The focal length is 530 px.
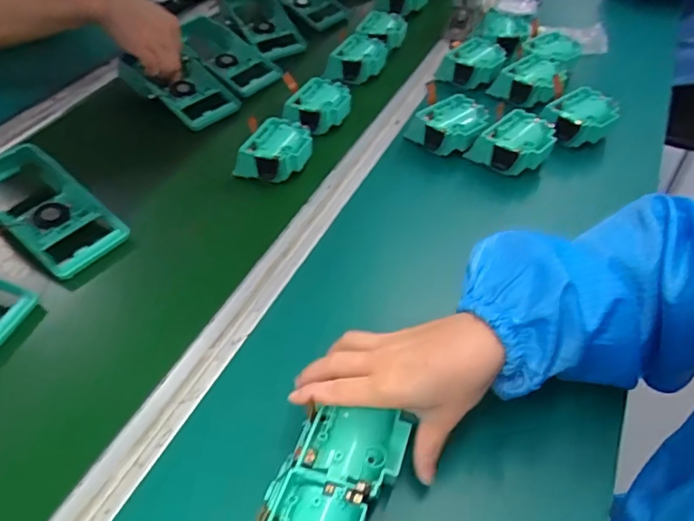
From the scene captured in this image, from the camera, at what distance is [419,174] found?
604 mm

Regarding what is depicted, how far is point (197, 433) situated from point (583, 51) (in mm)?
708

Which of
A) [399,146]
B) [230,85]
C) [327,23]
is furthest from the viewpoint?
[327,23]

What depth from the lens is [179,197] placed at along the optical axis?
1.998 ft

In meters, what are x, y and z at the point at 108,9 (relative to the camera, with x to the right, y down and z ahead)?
(-0.300, -0.316, 0.663)

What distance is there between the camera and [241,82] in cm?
75.3

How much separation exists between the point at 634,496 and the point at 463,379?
0.16 m

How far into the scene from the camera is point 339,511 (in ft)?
1.06

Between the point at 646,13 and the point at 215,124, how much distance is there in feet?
2.65

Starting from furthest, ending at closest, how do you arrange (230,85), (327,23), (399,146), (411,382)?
(327,23) > (230,85) > (399,146) > (411,382)

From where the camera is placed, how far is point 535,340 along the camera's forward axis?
12.64 inches

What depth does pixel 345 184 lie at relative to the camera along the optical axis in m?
0.59

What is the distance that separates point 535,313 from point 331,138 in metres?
0.43

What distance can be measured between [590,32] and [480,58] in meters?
0.24

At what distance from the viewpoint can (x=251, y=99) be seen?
0.74 m

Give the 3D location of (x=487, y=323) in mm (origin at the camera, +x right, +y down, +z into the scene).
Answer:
(89, 40, 333)

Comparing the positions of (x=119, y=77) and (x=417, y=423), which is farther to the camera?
(x=119, y=77)

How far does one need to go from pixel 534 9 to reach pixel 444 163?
440mm

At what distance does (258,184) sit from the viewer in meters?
0.63

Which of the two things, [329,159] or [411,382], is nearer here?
[411,382]

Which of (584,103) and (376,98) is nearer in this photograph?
(584,103)

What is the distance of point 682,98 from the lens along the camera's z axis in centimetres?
66.4

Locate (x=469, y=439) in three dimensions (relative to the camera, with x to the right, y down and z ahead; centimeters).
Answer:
(9.6, 14.0, 41.4)
